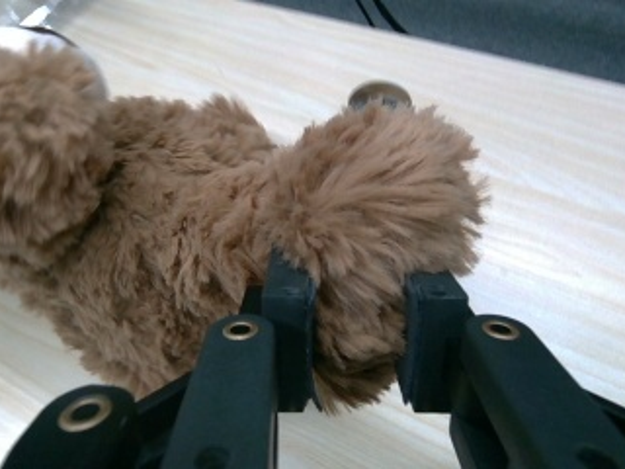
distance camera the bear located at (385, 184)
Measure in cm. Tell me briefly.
Measured from the camera, the bear located at (385, 184) is 9.3 cm away.
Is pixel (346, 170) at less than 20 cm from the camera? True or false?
True.
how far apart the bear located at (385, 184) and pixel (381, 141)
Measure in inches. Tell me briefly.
Taking depth into account, the bear located at (385, 184) and pixel (381, 141) are 0.5 in apart.
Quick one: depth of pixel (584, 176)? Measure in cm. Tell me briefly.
Pixel (584, 176) lies at roughly 29.1 cm from the camera.
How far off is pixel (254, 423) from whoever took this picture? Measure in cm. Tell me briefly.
Pixel (254, 423) is at a depth of 5.3 cm.
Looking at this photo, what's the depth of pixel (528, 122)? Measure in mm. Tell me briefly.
In this image, the depth of pixel (528, 122) is roughly 319 mm.
